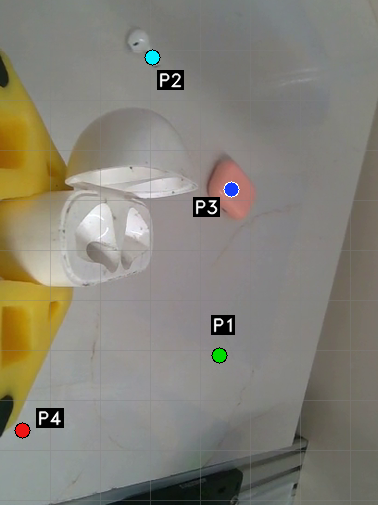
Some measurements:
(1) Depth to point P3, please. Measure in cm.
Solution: 35.1
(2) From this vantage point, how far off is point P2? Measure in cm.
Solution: 28.0
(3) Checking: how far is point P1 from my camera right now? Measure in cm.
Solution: 40.9
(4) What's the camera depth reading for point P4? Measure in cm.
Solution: 25.4
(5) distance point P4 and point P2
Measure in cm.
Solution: 29.1
